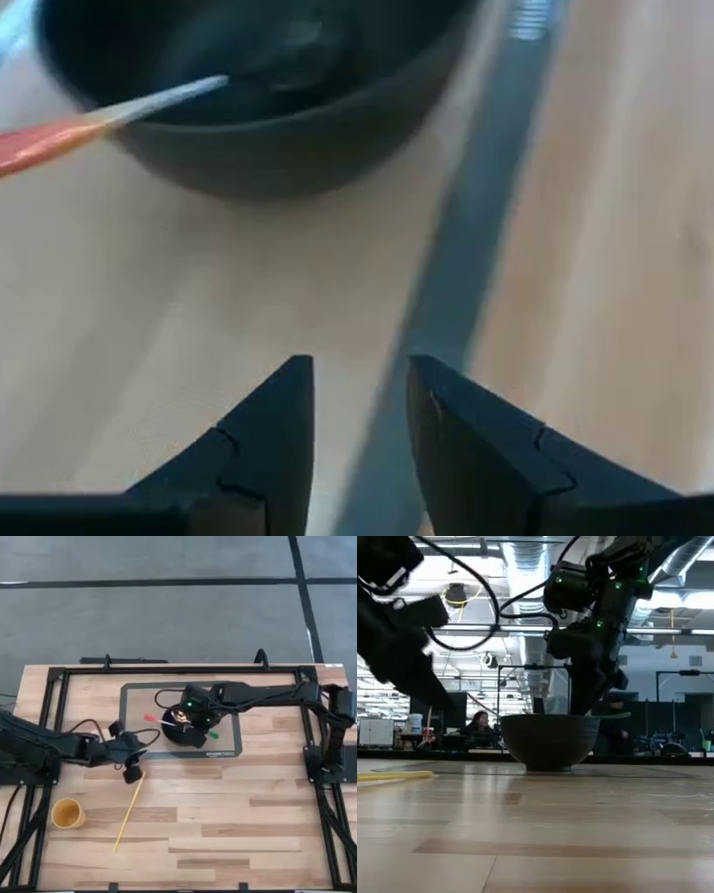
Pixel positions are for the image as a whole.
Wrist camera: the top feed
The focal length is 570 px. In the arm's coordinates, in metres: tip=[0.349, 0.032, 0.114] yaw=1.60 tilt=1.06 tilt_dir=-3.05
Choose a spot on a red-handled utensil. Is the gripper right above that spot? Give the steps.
Red-handled utensil: at (11, 146)
Where the gripper would land: (374, 513)
Gap right in the picture ≈ -0.075 m
Gap up in the picture ≈ 0.049 m
Picture right, in the arm's axes = (cos(yaw), sin(yaw)) = (cos(1.60), sin(1.60)) = (-0.029, 1.000)
Picture up, in the arm's axes = (-sin(yaw), cos(yaw)) = (-1.000, -0.029)
Move = gap right × picture right + gap up × picture up = -0.075 × (-0.029, 1.000) + 0.049 × (-1.000, -0.029) = (-0.047, -0.076) m
Goal = tip + move = (0.349, 0.032) + (-0.047, -0.076) = (0.302, -0.044) m
Length of the move = √((-0.047)² + (-0.076)²) = 0.089 m
Lined up (within 0.02 m)? 0.089 ≥ 0.02, so no
